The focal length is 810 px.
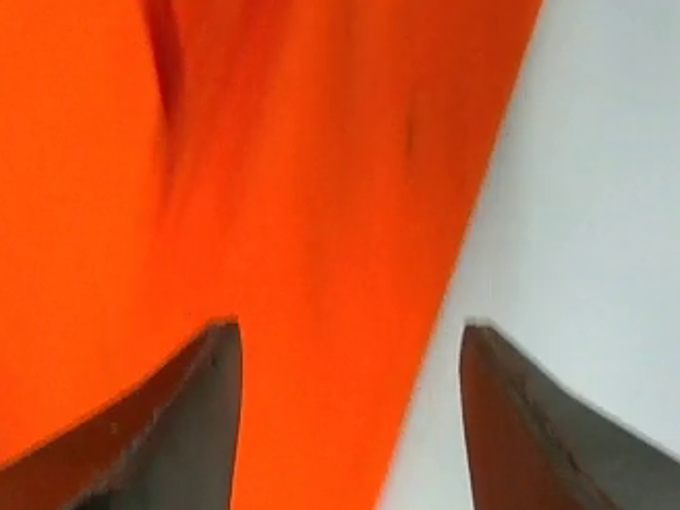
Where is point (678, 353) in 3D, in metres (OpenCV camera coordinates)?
(0.108, 0.031, 0.243)

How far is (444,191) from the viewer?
0.241m

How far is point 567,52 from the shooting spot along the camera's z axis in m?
0.243

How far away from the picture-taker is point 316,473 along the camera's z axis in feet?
0.873

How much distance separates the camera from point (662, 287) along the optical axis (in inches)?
9.56

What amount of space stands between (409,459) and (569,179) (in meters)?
0.110

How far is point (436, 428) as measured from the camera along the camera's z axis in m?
0.267

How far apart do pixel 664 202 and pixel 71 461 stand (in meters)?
0.209

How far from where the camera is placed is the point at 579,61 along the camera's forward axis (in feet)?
0.795

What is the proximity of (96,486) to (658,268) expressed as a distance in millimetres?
212

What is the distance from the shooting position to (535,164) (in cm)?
24.9

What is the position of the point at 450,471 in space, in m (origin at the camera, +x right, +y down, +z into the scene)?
(0.039, 0.076, 0.268)

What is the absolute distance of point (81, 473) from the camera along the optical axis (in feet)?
0.245

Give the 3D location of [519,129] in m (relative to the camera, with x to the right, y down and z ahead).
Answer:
(0.057, -0.039, 0.249)

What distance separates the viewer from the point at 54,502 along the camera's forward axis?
65 millimetres
